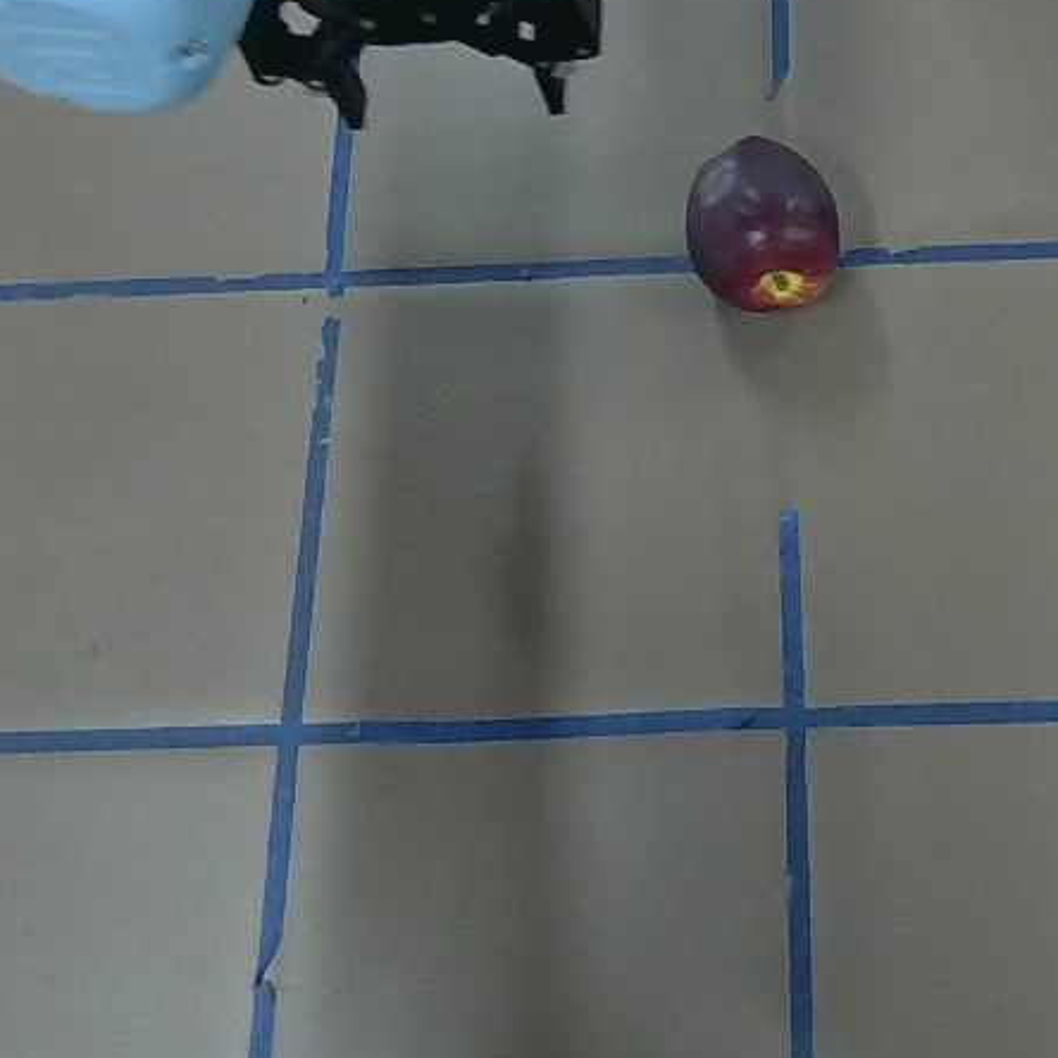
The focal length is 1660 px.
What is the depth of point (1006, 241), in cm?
87.8
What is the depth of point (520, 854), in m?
0.768
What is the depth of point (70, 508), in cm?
84.6
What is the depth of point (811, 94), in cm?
92.1
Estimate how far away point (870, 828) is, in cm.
76.5
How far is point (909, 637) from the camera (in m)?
0.797
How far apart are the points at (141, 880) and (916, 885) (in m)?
0.357
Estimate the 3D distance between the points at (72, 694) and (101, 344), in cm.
18.8
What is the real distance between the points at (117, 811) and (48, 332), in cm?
26.0
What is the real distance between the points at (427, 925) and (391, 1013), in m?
0.039
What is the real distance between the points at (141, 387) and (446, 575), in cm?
19.7
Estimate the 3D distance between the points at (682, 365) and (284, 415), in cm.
20.9
